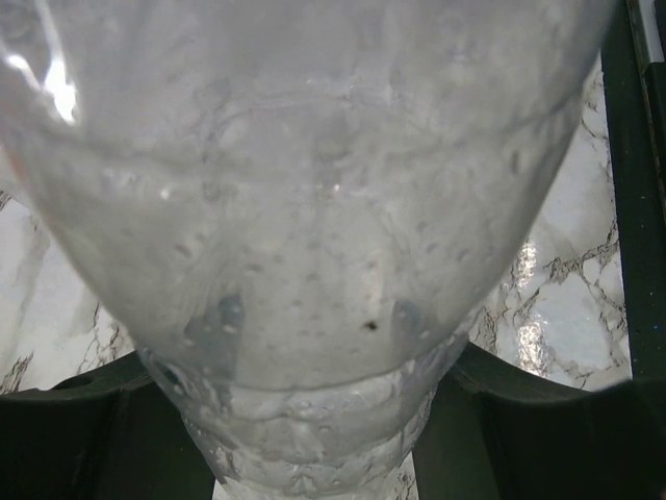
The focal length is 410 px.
From where the picture was taken, pixel (x=599, y=367) is about 22.3 cm away.
The range from the camera to pixel (x=646, y=143) is 29.7 cm.
Going straight from pixel (x=629, y=282) to pixel (x=125, y=359) covers 27.5 cm.
Of pixel (x=125, y=359) and pixel (x=520, y=360), nearest the camera position is pixel (x=125, y=359).
The depth of pixel (x=454, y=406) is 7.2 cm.
Measured from the camera, pixel (x=607, y=253) is 25.4 cm away.
Straight-line distance, pixel (x=599, y=367) to pixel (x=520, y=360): 4.1 cm.
By my estimate, pixel (x=629, y=282) is 24.6 cm from the camera.
